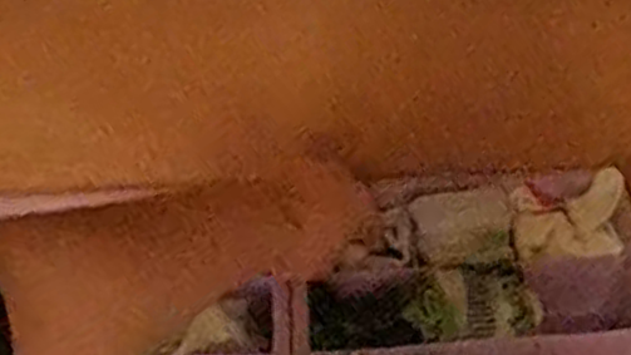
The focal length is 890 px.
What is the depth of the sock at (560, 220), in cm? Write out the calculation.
Edges: (509, 195), (624, 195)
Actual span: about 8.1 cm
Span in the image = 624 - 509 = 115 px
Distance from the camera = focal length * actual span / span in the image = 890 * 8.1 / 115 = 62.7 cm
